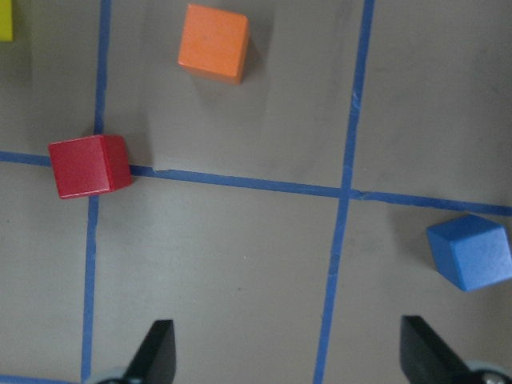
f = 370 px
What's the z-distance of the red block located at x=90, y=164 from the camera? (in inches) It's roughly 12.4 in from the lens.
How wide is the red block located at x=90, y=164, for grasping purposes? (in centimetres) Approximately 6.4 cm.
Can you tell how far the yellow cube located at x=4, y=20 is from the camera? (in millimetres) It's roughly 334 mm from the lens.
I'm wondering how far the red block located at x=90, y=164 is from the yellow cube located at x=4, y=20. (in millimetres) About 160 mm, straight-line.
